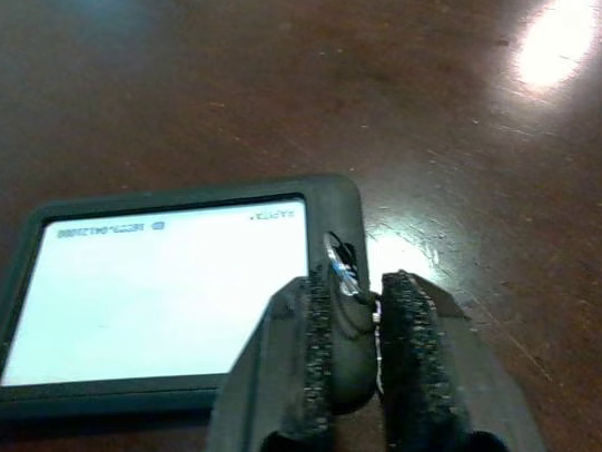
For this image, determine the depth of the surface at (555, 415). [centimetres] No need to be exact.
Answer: 10 centimetres
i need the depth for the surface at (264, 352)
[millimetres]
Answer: 77 millimetres
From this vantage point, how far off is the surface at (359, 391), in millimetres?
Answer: 97 millimetres
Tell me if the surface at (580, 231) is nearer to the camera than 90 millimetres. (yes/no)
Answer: no
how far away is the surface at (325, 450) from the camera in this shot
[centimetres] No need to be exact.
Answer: 6 centimetres
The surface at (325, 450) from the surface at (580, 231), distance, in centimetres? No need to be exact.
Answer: 10 centimetres
